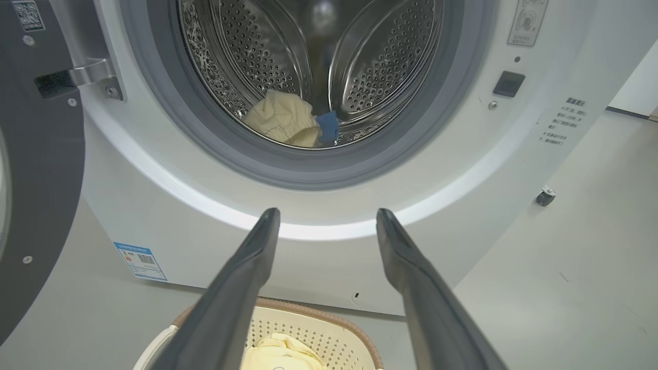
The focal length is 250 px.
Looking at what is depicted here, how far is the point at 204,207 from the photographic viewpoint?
33.4 centimetres

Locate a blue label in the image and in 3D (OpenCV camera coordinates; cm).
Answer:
(140, 260), at (-32.2, 14.0, 42.1)

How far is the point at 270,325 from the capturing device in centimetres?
38.6

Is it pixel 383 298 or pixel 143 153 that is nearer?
pixel 143 153

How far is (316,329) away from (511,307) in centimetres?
47.8

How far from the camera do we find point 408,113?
10.85 inches

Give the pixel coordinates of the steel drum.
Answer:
(360, 57)

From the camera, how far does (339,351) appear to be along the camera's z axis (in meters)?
0.382

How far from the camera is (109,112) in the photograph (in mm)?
270

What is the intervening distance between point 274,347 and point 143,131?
0.361 metres

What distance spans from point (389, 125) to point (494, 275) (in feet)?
1.856

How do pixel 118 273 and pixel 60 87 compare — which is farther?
pixel 118 273

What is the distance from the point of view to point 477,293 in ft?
1.894

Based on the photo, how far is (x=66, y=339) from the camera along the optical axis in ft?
1.275

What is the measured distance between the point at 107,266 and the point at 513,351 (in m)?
0.832

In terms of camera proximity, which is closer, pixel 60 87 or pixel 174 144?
pixel 60 87

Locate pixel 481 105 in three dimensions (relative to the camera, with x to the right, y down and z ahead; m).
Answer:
(0.151, -0.072, 0.246)

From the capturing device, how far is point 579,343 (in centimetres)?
51.3

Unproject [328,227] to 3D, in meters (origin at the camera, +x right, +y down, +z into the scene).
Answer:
(-0.001, 0.070, 0.356)
